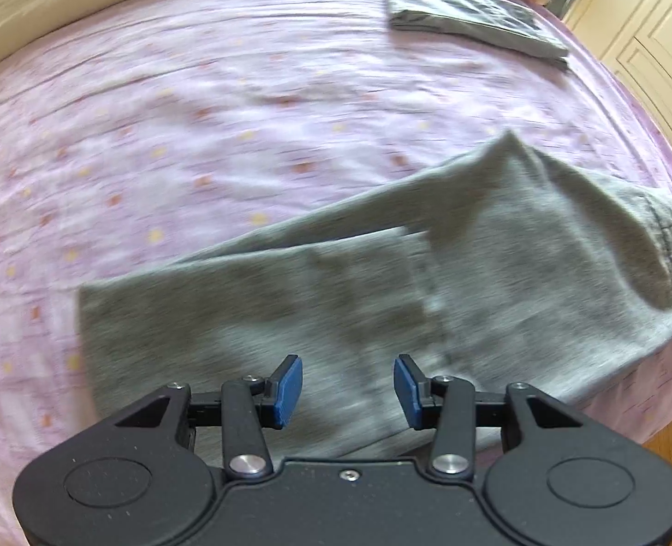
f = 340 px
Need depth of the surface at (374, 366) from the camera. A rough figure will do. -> Depth: 202 millimetres.
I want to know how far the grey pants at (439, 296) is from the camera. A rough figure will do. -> 224 millimetres or so.
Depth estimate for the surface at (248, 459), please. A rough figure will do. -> The camera is 62 millimetres from the surface at (248, 459).
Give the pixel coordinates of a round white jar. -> The camera can't see the round white jar from here.
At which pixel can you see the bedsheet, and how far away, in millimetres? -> (162, 120), 274 millimetres
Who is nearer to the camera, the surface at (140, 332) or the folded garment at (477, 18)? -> That would be the surface at (140, 332).
